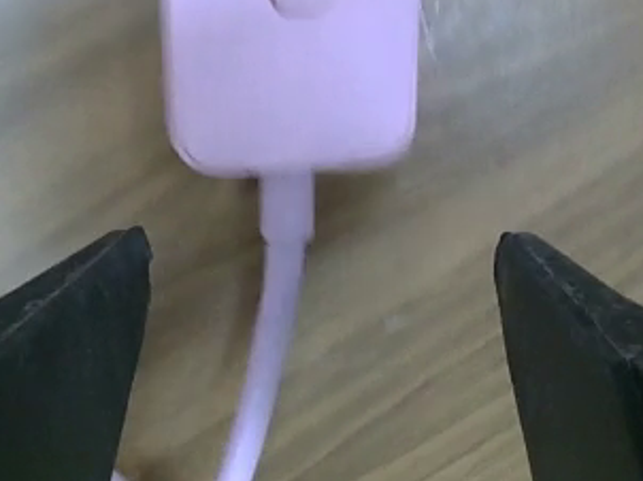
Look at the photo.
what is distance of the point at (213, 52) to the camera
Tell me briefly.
Somewhere near 13.8cm.

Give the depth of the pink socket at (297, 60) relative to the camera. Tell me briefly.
Looks like 14.0cm.

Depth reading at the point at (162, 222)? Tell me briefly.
I'd estimate 17.7cm.

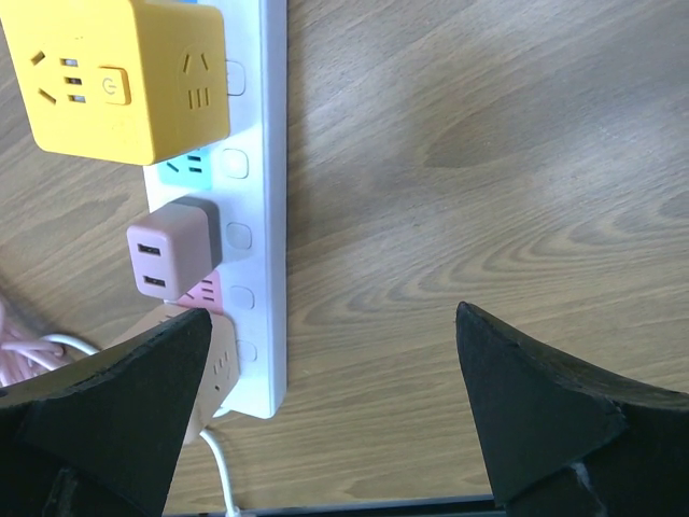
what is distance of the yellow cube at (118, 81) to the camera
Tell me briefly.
Somewhere near 15.1cm.

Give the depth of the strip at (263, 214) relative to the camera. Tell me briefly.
Looks like 23.1cm.

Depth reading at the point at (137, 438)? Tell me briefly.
I'd estimate 10.0cm.

